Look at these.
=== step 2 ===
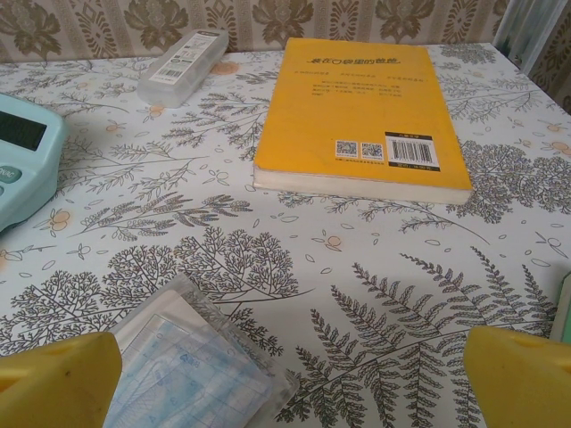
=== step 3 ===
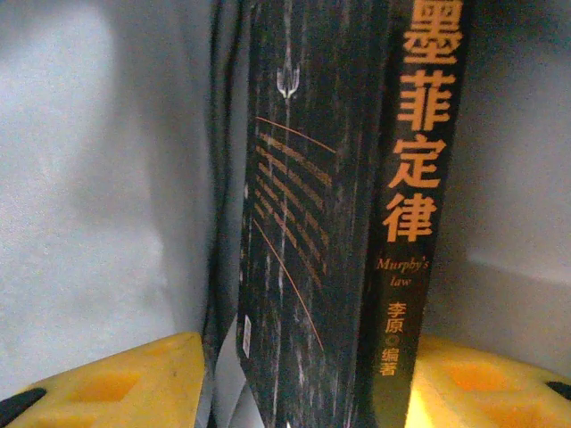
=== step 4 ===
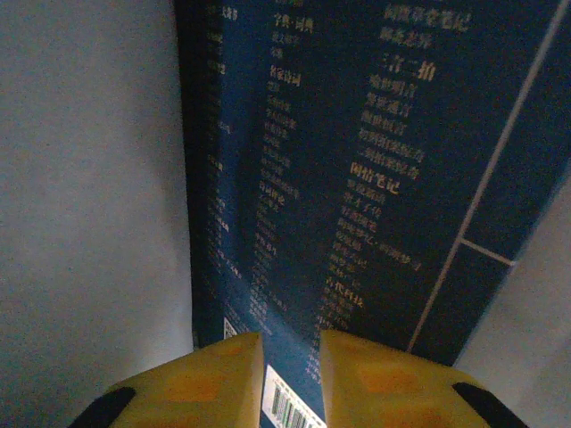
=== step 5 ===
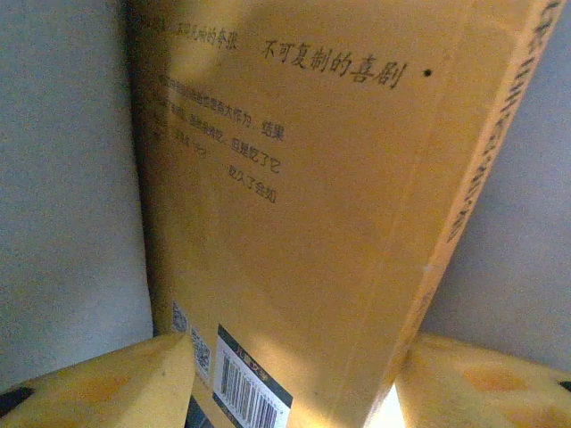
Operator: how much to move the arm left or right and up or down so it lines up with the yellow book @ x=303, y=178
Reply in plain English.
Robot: Shift it 0.2 centimeters to the right and 4.9 centimeters up.
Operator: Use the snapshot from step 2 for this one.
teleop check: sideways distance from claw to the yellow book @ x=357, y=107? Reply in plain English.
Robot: Approximately 5.6 centimeters to the right.
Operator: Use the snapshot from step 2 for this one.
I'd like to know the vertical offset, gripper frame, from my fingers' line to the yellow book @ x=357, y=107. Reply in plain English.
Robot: A correction of 3.1 centimeters up.
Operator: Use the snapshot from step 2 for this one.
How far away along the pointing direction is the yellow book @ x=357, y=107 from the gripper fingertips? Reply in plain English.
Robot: About 21.7 centimeters along the axis.
